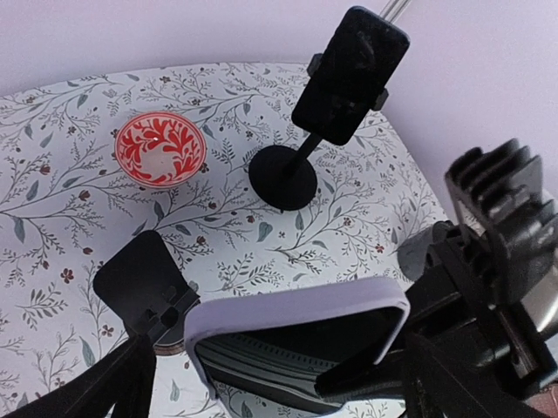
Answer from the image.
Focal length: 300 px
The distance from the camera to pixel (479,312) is 10.5 cm.
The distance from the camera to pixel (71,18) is 30.6 cm.
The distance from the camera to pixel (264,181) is 43.5 cm.
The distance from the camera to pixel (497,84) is 47.3 cm.
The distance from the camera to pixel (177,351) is 29.1 cm.
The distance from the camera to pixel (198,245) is 36.3 cm.
